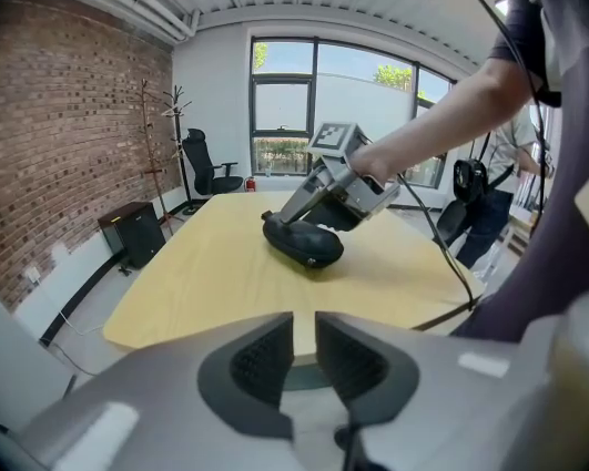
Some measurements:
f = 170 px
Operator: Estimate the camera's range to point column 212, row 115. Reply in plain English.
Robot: Maybe 187.8 cm.
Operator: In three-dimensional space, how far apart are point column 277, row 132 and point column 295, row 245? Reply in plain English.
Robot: About 252.0 cm.
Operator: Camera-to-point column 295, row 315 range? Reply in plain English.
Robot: It's about 18.3 cm away.
